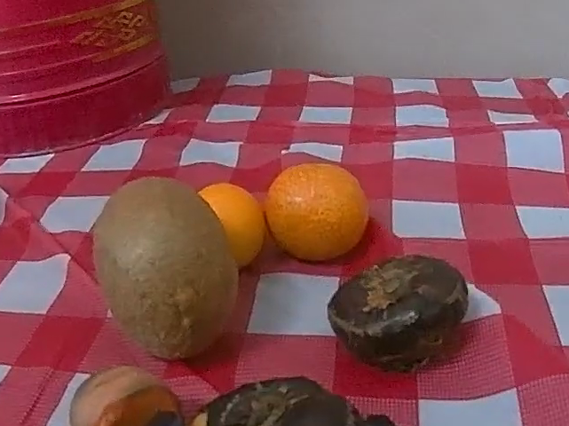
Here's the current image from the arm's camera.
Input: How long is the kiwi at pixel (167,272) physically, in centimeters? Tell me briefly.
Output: Around 5.9 centimeters long.
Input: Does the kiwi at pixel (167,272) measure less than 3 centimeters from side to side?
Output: no
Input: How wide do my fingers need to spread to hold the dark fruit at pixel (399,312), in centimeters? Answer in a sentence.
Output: My estimate is 4.2 centimeters.
